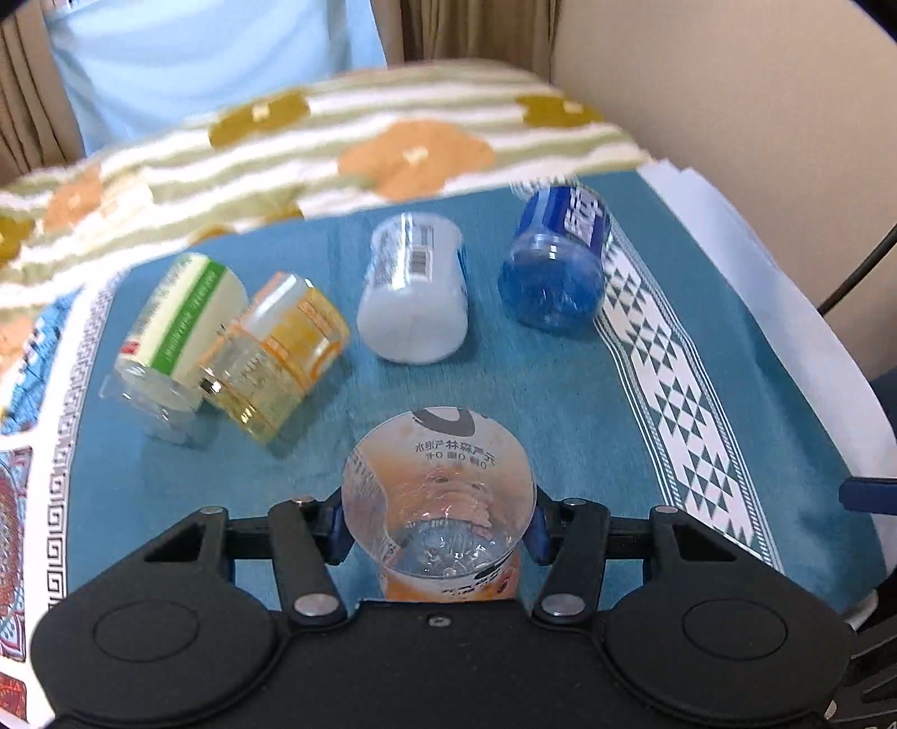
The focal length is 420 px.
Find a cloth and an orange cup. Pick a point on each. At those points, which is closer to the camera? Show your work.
Cloth: pixel (561, 404), depth ≈ 23.7 cm
Orange cup: pixel (440, 505), depth ≈ 11.7 cm
Compare the depths: 11.7 < 23.7
Answer: orange cup
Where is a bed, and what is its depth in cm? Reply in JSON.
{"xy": [393, 141], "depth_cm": 70.4}
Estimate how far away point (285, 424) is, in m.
0.230
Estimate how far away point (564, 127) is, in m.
0.713
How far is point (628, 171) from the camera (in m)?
0.364
